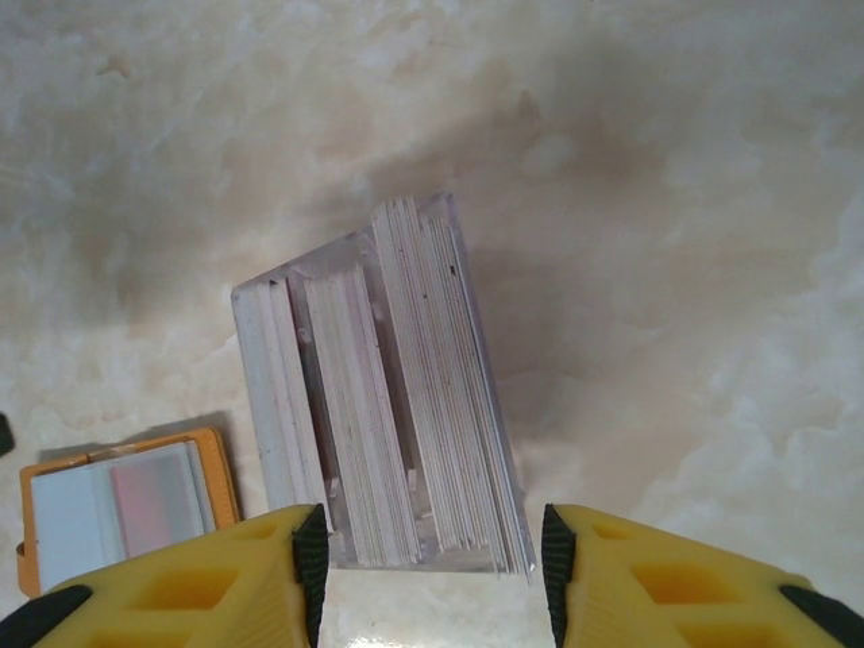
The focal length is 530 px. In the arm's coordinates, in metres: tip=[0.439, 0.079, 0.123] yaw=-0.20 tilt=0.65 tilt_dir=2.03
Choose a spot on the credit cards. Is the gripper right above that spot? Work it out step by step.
Credit cards: at (392, 405)
Going straight down, the gripper lands at: (492, 490)
Error right in the picture ≈ -0.032 m
Error up in the picture ≈ 0.017 m
Picture right, in the arm's axes = (cos(yaw), sin(yaw)) = (cos(-0.20), sin(-0.20)) = (0.980, -0.199)
Picture up, in the arm's axes = (-sin(yaw), cos(yaw)) = (0.199, 0.980)
Move = error right * picture right + error up * picture up = -0.032 * (0.980, -0.199) + 0.017 * (0.199, 0.980) = (-0.028, 0.023) m
Target = tip + move = (0.439, 0.079) + (-0.028, 0.023) = (0.411, 0.102) m
Length of the move = sqrt((-0.028)^2 + 0.023^2) = 0.036 m
Lined up (within 0.02 m)? 0.036 >= 0.02, so no
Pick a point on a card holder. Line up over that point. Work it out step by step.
Card holder: at (122, 500)
Going straight down, the gripper lands at: (492, 490)
Error right in the picture ≈ -0.221 m
Error up in the picture ≈ -0.043 m
Picture right, in the arm's axes = (cos(yaw), sin(yaw)) = (cos(-0.20), sin(-0.20)) = (0.980, -0.199)
Picture up, in the arm's axes = (-sin(yaw), cos(yaw)) = (0.199, 0.980)
Move = error right * picture right + error up * picture up = -0.221 * (0.980, -0.199) + (-0.043) * (0.199, 0.980) = (-0.225, 0.002) m
Target = tip + move = (0.439, 0.079) + (-0.225, 0.002) = (0.214, 0.081) m
Length of the move = sqrt((-0.225)^2 + 0.002^2) = 0.225 m
Lined up already (within 0.02 m)? 0.225 >= 0.02, so no
